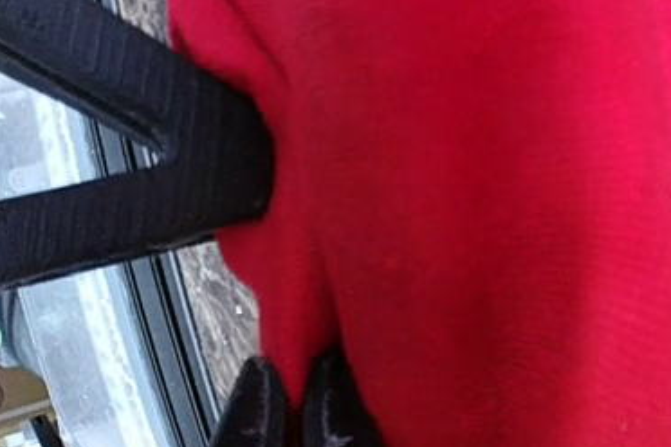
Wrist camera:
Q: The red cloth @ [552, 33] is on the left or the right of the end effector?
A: right
